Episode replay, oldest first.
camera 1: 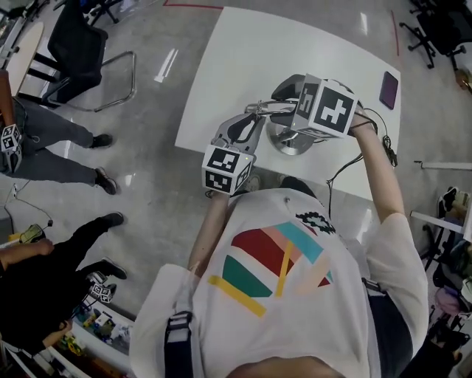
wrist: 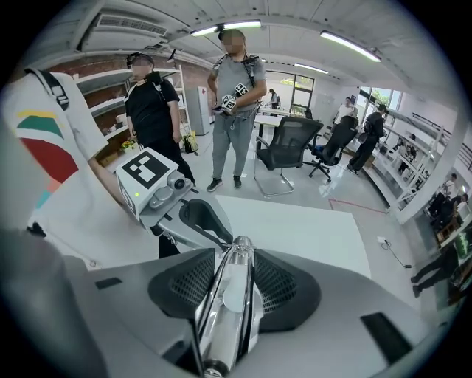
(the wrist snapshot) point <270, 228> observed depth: 37.7 centimeters.
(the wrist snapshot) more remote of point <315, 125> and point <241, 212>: Point <315, 125>.
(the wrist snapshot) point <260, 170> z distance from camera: 197.1 centimeters.
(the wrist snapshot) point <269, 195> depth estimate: 157.9 centimeters.
